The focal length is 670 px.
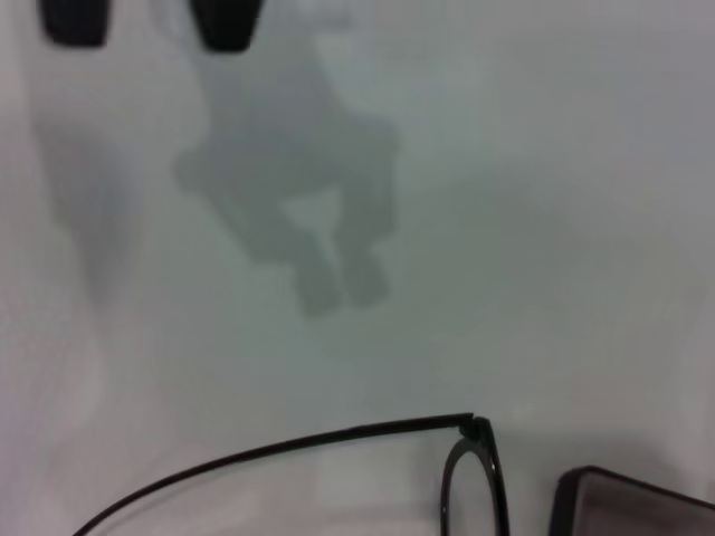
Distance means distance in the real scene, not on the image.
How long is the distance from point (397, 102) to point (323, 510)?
0.185m

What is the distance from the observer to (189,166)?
28.1 centimetres

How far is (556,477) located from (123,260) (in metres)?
0.194

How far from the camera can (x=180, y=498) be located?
0.240m

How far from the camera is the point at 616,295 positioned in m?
0.319

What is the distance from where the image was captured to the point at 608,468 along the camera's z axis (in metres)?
0.287

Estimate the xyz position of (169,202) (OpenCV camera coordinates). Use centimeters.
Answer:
(-7.9, -2.7, 27.3)

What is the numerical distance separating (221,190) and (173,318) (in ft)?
0.190

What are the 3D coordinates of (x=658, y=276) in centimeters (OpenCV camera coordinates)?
(14.1, 0.3, 32.9)

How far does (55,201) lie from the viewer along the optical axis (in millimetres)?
262

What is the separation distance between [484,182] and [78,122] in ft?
0.584

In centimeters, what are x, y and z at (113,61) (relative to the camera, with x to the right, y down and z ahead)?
(-10.6, -8.7, 28.7)

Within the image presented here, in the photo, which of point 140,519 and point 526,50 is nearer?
point 140,519

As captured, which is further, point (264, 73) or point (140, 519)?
point (264, 73)

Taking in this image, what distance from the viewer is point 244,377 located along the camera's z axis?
259mm

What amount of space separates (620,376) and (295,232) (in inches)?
6.23

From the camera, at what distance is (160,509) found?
0.237m

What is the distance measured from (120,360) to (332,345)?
0.262 feet

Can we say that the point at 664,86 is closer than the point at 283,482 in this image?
No

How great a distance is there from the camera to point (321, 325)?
27.4 centimetres

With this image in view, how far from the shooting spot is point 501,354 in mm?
292
